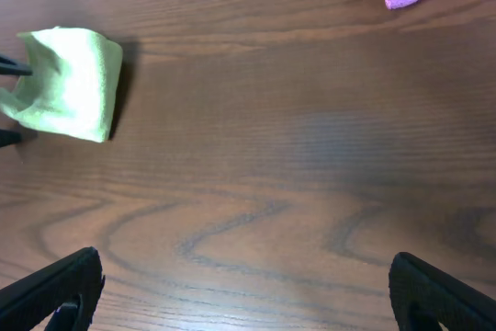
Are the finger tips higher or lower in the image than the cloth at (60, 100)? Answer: The finger tips are lower in the image.
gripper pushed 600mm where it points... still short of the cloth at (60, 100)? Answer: No.
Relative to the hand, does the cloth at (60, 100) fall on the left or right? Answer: Pretty sure it's left.
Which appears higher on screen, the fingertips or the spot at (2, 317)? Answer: The fingertips are higher in the frame.
